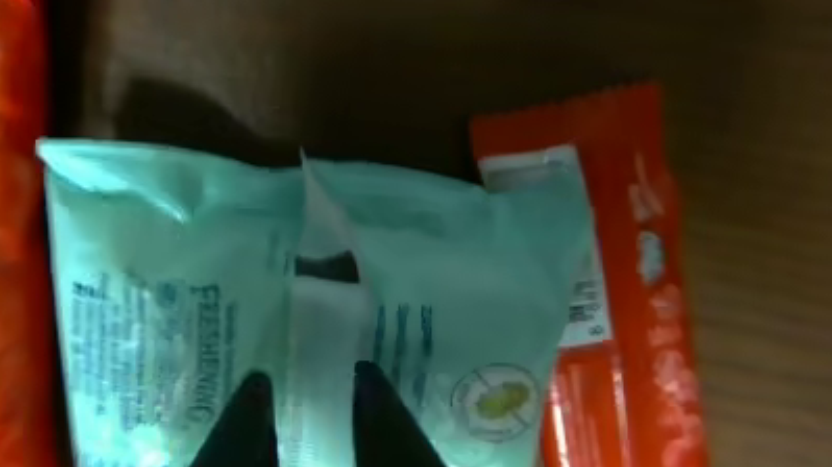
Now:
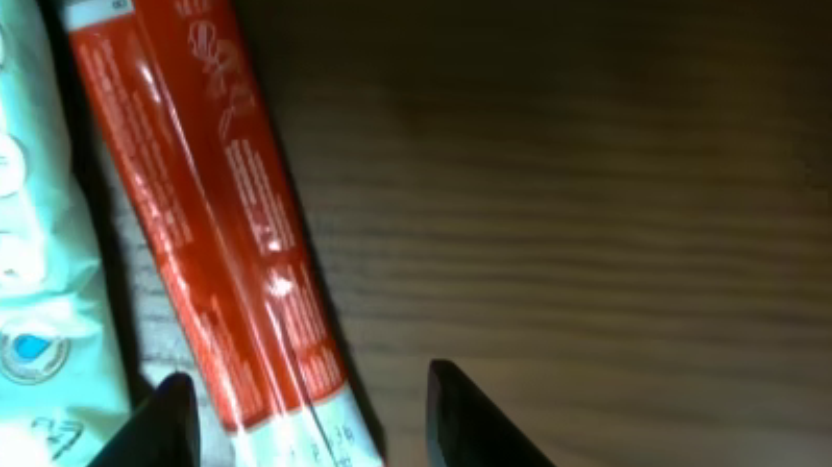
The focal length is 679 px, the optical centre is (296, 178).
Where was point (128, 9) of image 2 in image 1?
[604, 337]
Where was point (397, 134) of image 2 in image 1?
[819, 462]
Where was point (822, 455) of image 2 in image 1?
out of view
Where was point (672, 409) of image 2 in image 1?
out of view
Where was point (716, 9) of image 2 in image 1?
out of view
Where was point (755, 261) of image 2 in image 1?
out of view
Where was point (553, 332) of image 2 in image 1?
out of view
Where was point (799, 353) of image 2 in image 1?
out of view
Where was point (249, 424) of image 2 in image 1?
out of view
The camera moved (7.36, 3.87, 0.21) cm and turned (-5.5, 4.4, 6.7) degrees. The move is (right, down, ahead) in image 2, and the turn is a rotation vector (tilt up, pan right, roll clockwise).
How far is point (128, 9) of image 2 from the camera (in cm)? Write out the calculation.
In image 1: (604, 337)
Lens distortion: small
Without the rotation = (604, 337) rotated by (5.5, -4.4, -6.7) degrees = (551, 234)
Shift in x = 551 - 128 = 423 px
Pixels from centre = 551 - 296 = 255 px
Depth = (focal length * move right - pixels from centre * move ahead) / shift = (679 * 7.36 - 255 * 0.21) / 423 = (4997.44 - 53.55) / 423 = 4943.89 / 423 = 11.7 cm
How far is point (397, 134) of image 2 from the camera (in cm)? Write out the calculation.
In image 1: (819, 462)
Lens distortion: small
Without the rotation = (819, 462) rotated by (5.5, -4.4, -6.7) degrees = (750, 321)
Shift in x = 750 - 397 = 353 px
Pixels from centre = 750 - 296 = 454 px
Depth = (focal length * move right - pixels from centre * move ahead) / shift = (679 * 7.36 - 454 * 0.21) / 353 = (4997.44 - 95.34) / 353 = 4902.1 / 353 = 13.9 cm
